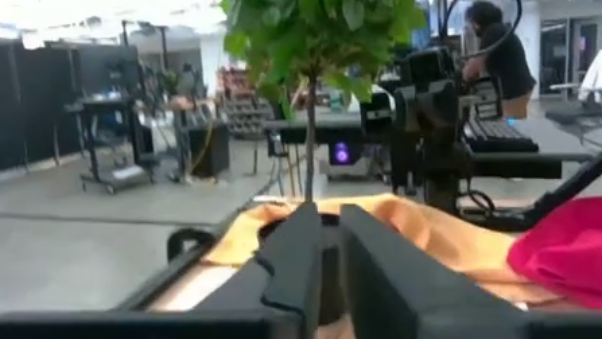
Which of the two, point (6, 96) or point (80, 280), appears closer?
point (80, 280)

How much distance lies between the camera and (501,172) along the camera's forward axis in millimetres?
1037

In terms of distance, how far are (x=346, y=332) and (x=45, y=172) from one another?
5.197 metres

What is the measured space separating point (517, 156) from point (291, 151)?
604mm

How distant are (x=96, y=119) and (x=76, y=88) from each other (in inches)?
25.99

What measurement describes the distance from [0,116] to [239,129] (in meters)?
2.524

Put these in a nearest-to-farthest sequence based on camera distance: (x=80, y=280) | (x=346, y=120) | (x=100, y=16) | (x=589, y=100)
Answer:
(x=346, y=120) → (x=80, y=280) → (x=589, y=100) → (x=100, y=16)

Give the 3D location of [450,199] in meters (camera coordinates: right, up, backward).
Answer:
(0.263, -0.053, -0.779)

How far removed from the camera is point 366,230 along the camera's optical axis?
0.088 metres

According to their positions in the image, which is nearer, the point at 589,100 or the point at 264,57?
the point at 264,57

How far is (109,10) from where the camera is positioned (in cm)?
498.7

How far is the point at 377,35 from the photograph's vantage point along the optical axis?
46.0cm

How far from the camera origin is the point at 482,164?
1039 millimetres

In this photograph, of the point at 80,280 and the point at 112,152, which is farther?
the point at 112,152

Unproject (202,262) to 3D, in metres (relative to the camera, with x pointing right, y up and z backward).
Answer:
(-0.158, -0.149, -0.704)

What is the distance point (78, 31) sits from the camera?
16.296ft

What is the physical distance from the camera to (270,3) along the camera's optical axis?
421mm

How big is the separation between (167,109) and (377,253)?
4.991m

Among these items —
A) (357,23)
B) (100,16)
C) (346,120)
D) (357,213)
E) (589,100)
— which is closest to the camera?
(357,213)

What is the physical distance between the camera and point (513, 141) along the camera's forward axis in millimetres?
1081

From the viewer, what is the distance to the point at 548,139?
1.190 m

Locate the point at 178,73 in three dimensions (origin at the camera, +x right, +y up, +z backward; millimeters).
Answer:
(-1475, 1159, -5150)

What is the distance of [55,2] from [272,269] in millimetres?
5884
